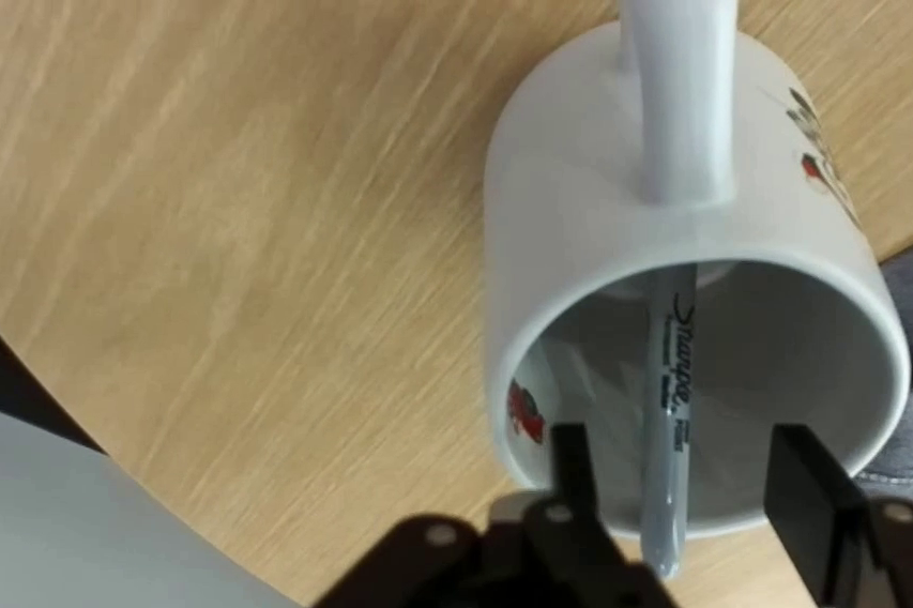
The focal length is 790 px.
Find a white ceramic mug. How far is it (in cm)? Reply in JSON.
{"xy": [658, 167], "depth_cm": 14.4}
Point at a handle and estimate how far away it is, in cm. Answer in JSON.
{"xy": [691, 89], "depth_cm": 13.3}
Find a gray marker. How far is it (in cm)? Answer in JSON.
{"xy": [658, 538], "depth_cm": 18.9}
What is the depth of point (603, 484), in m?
0.201
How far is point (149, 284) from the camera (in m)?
0.274
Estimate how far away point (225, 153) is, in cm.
24.0
